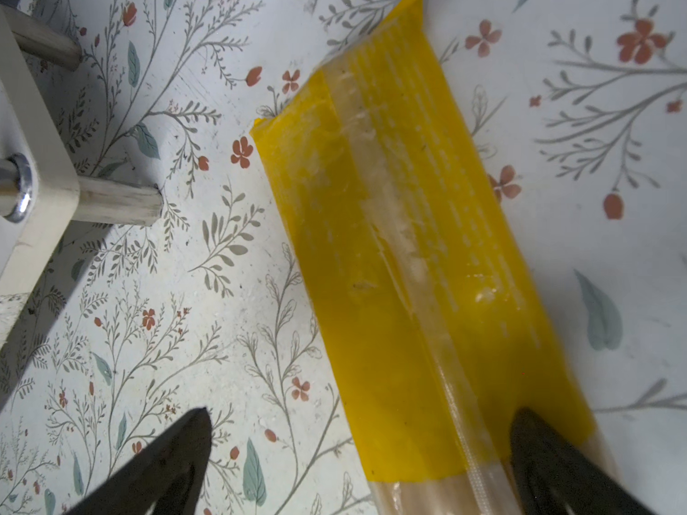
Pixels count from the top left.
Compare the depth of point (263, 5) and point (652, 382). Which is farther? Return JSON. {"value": "point (263, 5)"}
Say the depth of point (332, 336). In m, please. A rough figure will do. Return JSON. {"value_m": 0.12}
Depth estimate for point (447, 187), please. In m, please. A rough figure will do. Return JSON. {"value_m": 0.10}
